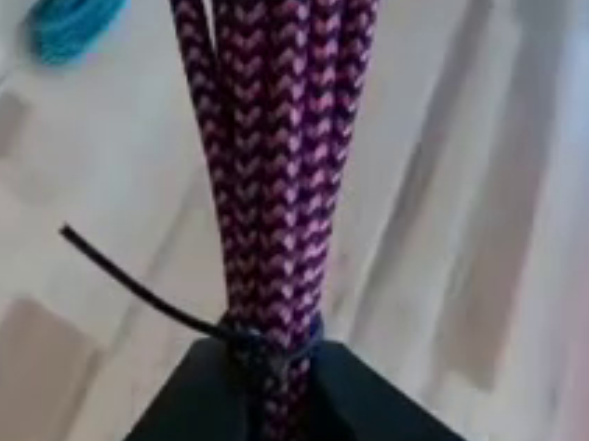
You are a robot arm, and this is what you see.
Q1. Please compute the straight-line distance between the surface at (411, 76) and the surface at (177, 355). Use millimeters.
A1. 213 millimeters

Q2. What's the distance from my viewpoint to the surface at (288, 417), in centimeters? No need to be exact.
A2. 9 centimeters

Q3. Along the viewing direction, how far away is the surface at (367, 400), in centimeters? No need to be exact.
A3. 9 centimeters

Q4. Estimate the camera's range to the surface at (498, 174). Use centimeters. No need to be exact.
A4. 50 centimeters

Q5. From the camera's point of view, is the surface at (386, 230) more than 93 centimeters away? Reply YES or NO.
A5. NO

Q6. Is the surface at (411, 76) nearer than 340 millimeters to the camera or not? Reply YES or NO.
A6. NO

